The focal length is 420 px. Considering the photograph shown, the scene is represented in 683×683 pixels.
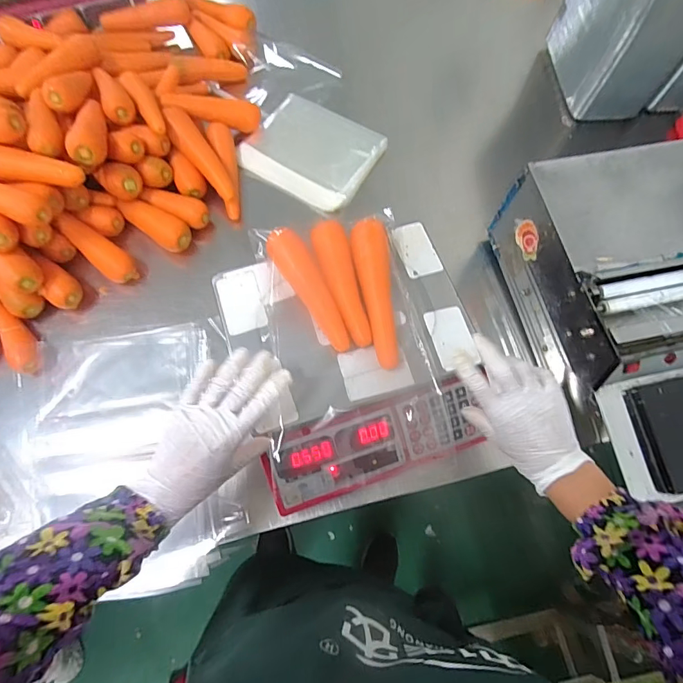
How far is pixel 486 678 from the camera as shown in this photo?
9.52 inches

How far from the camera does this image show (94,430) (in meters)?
0.574

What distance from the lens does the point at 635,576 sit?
35.0cm

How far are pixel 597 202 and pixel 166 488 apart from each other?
1.946ft

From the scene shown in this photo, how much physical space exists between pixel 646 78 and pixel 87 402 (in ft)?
3.418

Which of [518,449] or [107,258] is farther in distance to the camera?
[107,258]

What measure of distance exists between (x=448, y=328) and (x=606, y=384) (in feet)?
0.668

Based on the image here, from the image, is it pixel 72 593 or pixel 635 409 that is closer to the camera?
pixel 72 593

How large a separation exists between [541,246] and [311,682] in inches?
21.00

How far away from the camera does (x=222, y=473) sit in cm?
41.5

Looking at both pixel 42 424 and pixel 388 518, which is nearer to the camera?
pixel 42 424

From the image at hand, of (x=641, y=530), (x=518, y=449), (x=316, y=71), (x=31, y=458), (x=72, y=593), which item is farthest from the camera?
(x=316, y=71)

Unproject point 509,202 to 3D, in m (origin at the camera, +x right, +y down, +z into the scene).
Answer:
(0.244, -0.203, 0.616)

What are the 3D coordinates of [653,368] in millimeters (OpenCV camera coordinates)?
(384, 33, 521)

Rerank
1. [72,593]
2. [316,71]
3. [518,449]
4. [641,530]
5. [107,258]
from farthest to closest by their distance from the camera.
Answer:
[316,71]
[107,258]
[518,449]
[641,530]
[72,593]

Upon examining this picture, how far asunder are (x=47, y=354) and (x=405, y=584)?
3.603 feet

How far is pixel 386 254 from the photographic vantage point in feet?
1.680

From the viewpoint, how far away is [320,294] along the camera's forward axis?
1.666ft

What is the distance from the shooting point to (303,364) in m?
0.504

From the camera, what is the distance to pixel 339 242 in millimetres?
521

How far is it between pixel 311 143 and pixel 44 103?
41.2cm

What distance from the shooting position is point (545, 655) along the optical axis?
1.093 metres

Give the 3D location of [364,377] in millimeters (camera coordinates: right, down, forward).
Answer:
(28, 42, 497)
